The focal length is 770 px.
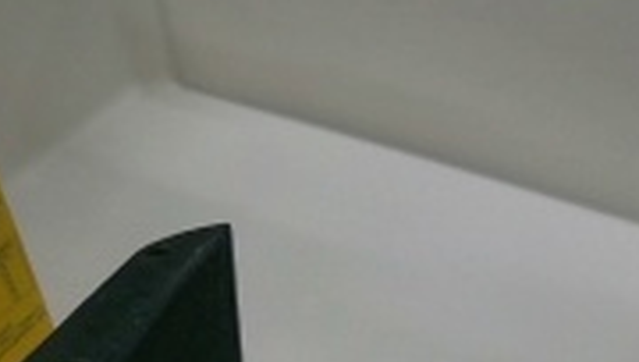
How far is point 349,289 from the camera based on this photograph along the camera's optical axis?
244 millimetres

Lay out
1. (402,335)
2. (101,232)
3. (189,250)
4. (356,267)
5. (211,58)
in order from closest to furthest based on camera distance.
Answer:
(189,250), (402,335), (356,267), (101,232), (211,58)

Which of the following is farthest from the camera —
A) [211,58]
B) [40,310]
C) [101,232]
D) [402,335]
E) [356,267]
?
[211,58]

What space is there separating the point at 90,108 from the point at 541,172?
7.23 inches

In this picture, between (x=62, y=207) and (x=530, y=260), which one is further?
(x=62, y=207)

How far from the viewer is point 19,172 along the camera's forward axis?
1.021ft

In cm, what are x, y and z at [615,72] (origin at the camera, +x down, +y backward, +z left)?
(-3.3, -22.7, -9.1)

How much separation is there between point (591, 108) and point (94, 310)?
0.635ft

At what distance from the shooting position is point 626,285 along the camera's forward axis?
226mm

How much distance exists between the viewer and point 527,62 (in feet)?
0.798

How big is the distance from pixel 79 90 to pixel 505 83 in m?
0.171

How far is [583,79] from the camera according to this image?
0.770ft

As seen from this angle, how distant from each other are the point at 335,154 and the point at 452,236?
6.3cm

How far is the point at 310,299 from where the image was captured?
0.797 feet

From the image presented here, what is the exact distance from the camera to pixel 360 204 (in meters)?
0.273

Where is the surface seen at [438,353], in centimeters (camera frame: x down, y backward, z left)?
(5.0, -21.9, -3.4)

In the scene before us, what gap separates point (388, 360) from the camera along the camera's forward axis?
0.722 feet

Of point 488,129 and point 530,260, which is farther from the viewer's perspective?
point 488,129

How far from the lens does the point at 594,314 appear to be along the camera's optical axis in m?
0.220

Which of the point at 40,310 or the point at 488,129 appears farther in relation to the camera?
the point at 488,129

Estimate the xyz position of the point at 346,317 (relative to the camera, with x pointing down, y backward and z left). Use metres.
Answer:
(0.042, -0.235, -0.009)

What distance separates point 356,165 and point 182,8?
3.83 inches

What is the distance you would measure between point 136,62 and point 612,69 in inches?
7.83
